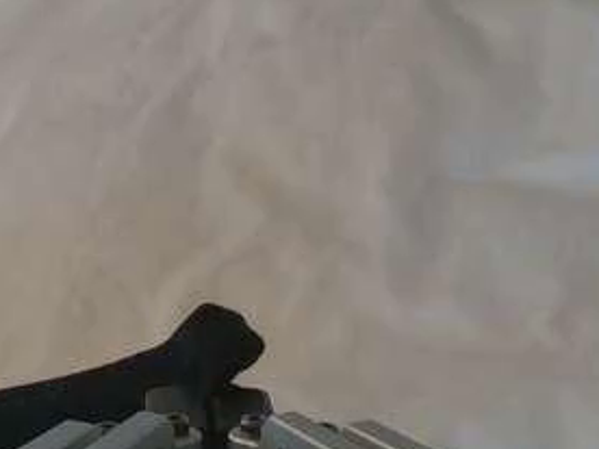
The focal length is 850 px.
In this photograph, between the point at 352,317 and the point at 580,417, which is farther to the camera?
the point at 352,317

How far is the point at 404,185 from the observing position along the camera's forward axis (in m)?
0.433

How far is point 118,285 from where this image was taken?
1.475 ft

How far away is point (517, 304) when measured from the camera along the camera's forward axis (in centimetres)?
36.2

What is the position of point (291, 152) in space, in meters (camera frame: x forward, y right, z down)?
(0.482, -0.005, -0.040)

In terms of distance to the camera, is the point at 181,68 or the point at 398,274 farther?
the point at 181,68

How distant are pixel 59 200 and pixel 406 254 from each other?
0.774 ft

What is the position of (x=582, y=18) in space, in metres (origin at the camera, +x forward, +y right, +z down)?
(0.480, 0.149, -0.111)

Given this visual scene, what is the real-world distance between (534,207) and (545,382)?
0.101m

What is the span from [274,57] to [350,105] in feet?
0.294

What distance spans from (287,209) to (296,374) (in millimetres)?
106

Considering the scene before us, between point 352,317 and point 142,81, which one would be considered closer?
point 352,317

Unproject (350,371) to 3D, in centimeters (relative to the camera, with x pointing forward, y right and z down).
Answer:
(36.4, 2.0, 6.2)

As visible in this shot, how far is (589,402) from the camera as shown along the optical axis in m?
0.303

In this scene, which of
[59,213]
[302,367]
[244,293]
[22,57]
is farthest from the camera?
[22,57]

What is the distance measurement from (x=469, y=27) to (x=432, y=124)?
86 millimetres

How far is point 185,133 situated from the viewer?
53.2 cm

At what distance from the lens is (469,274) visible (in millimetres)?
382

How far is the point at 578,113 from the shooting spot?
430 mm

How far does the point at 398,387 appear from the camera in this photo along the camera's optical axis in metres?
0.350

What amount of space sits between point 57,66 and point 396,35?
0.995 feet

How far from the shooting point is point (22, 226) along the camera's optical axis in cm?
51.6

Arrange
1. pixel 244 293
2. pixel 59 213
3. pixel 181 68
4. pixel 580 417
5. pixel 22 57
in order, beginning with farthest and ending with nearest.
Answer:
pixel 22 57
pixel 181 68
pixel 59 213
pixel 244 293
pixel 580 417
